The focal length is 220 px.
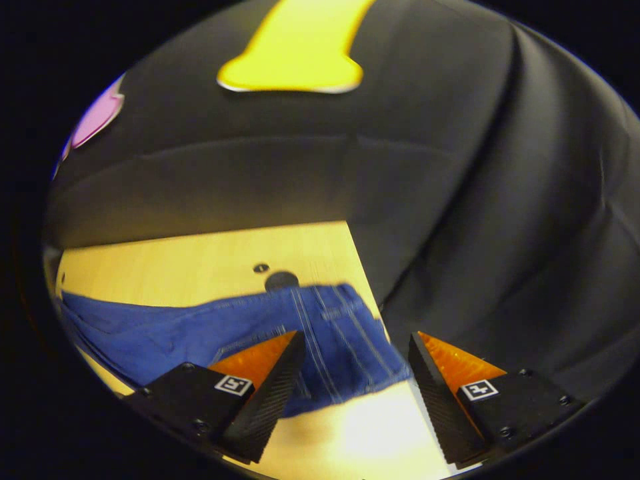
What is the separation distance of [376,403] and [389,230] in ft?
1.262

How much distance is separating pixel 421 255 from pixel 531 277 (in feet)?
0.963

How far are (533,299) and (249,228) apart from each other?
0.616m

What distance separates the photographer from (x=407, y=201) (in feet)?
1.290

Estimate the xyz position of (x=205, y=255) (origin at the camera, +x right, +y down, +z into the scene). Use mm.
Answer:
(-228, 31, 375)

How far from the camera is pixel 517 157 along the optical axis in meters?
0.231

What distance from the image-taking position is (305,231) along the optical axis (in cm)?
42.1

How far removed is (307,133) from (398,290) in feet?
1.775

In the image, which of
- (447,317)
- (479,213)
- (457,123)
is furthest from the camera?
(447,317)

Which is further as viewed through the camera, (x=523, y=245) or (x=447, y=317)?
(x=447, y=317)

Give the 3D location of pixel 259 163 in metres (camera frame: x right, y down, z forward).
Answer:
(-0.091, -0.125, 0.284)

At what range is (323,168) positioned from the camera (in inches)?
12.34

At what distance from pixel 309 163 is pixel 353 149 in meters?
0.069

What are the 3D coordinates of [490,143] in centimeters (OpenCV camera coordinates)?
(30.9, -21.7, 26.7)

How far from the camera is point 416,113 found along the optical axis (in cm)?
23.6

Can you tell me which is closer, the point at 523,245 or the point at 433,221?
the point at 523,245

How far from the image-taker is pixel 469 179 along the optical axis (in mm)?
343

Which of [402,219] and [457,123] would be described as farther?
[402,219]

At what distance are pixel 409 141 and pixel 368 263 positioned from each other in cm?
34.8

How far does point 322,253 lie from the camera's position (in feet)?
1.240

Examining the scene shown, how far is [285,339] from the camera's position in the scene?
135 mm

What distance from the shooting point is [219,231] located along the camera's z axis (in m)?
0.406

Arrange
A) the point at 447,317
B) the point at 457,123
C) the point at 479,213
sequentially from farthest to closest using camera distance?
the point at 447,317 → the point at 479,213 → the point at 457,123
